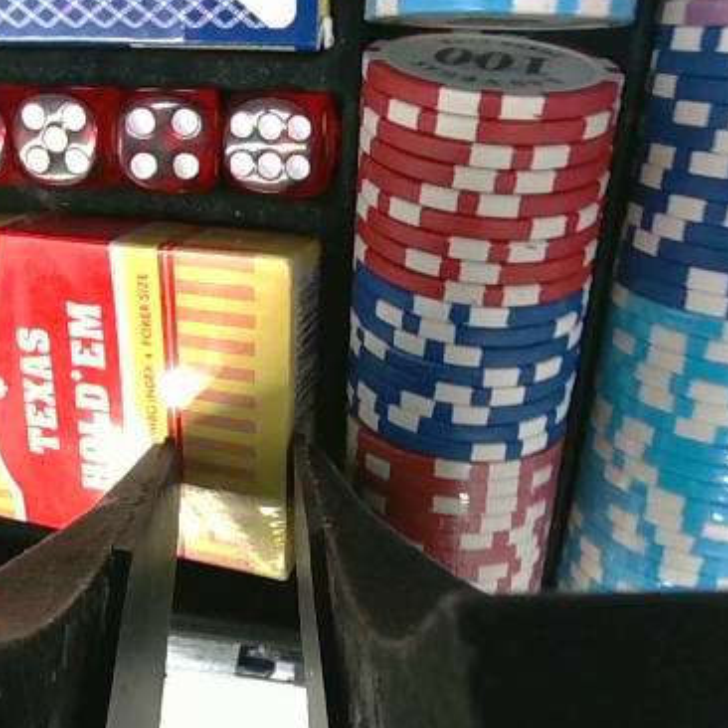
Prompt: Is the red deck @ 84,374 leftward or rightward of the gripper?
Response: It's left for the red deck @ 84,374.

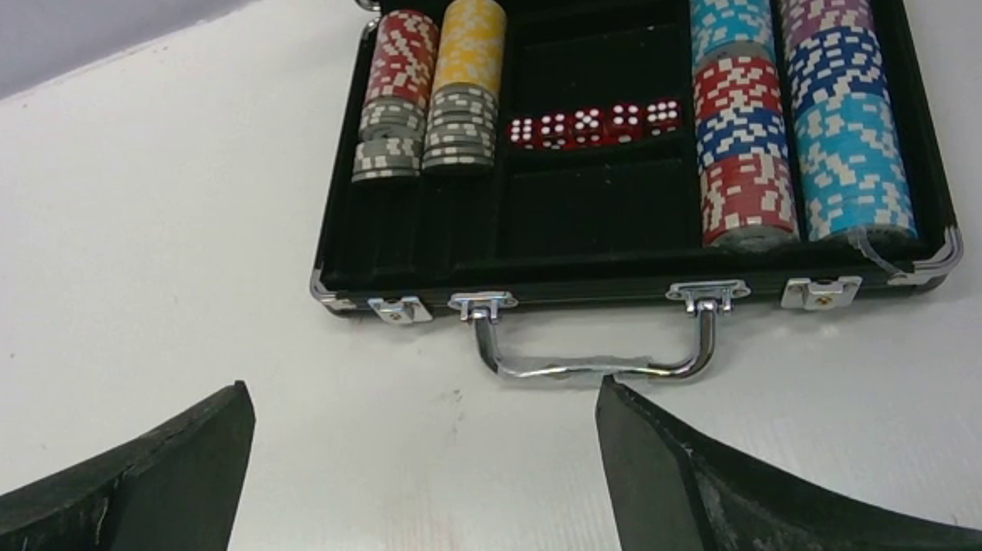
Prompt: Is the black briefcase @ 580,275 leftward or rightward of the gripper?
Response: It's right for the black briefcase @ 580,275.

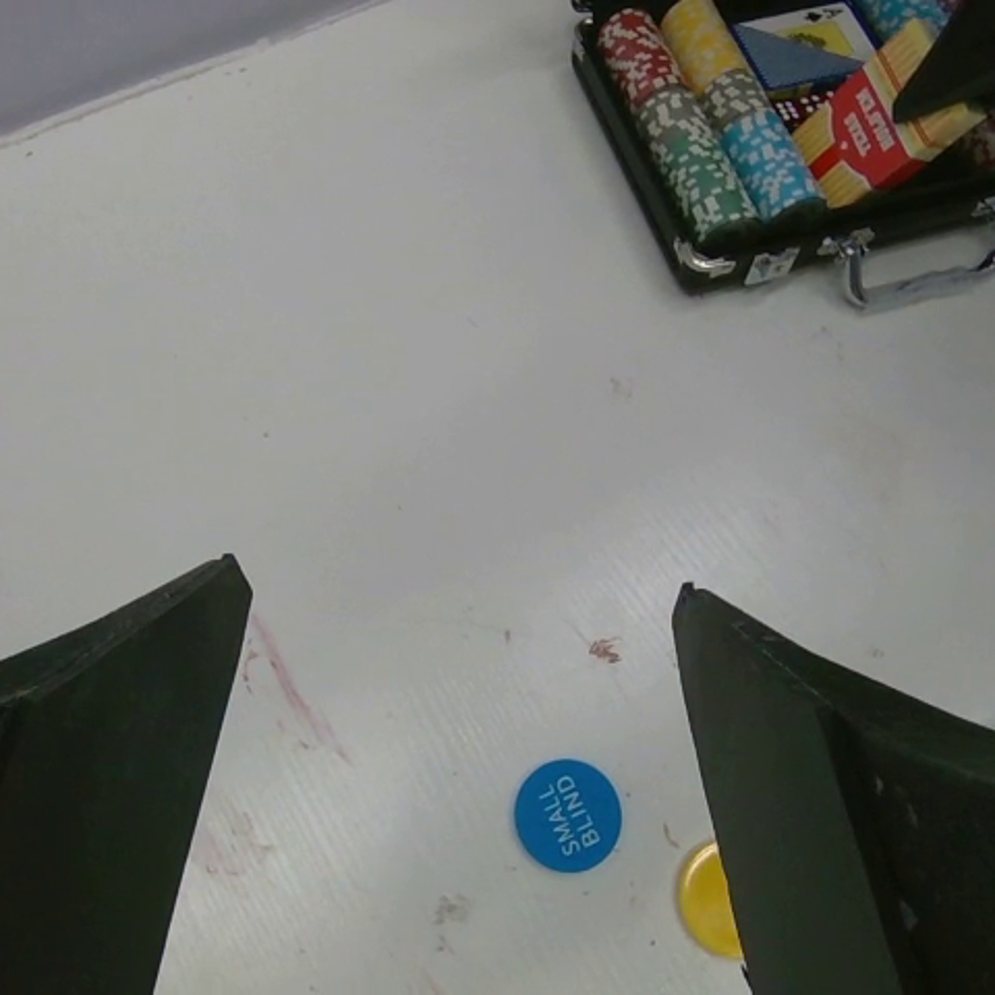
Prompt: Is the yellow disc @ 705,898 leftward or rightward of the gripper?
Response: It's right for the yellow disc @ 705,898.

